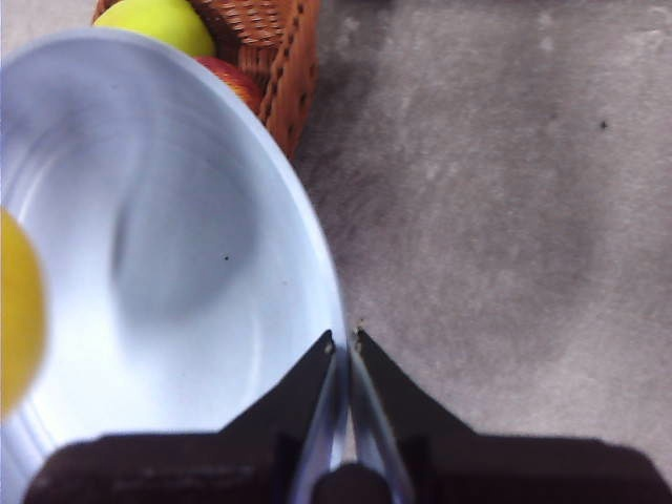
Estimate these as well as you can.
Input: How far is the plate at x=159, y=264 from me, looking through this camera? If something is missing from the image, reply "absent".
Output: Around 18.1 cm.
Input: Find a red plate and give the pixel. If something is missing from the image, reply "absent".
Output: absent
